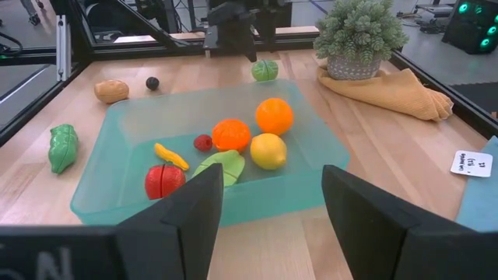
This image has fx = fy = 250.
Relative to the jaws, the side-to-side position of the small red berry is 7 cm to the left.
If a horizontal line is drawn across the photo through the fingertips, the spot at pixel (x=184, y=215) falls below it.
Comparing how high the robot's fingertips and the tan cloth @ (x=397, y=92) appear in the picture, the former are lower.
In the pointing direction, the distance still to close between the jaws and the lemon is 18 cm.
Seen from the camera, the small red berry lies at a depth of 34 cm.
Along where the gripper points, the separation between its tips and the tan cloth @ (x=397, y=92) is 32 cm.
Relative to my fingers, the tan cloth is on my right.
